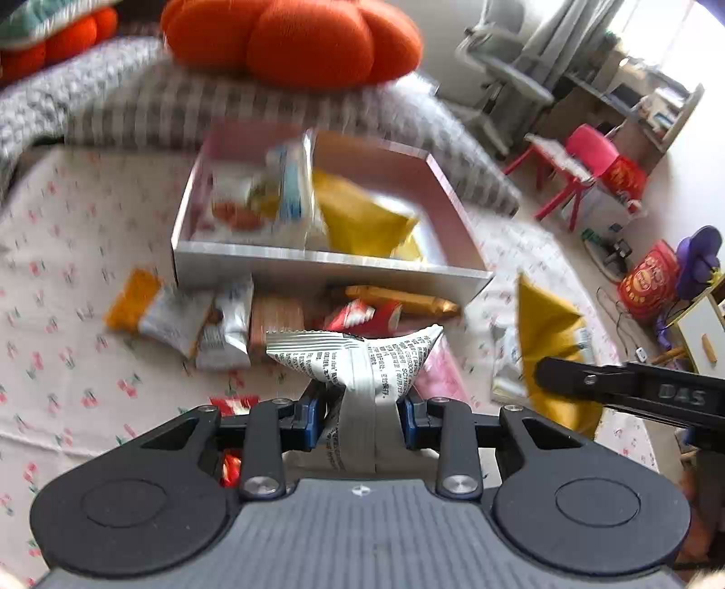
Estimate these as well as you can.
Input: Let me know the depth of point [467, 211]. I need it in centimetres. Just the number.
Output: 41.6
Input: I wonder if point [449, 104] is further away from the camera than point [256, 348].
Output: Yes.
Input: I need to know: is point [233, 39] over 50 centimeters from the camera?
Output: No.
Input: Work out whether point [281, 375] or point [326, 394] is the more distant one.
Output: point [281, 375]
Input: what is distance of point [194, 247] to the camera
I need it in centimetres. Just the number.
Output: 18.8
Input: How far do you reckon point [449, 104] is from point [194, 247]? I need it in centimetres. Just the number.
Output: 197.7
